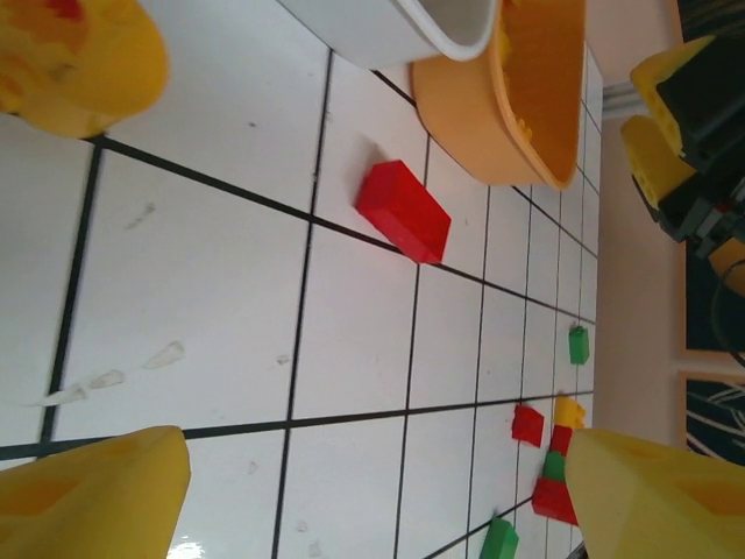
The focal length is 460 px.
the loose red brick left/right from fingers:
15 mm to the right.
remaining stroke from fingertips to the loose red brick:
173 mm.
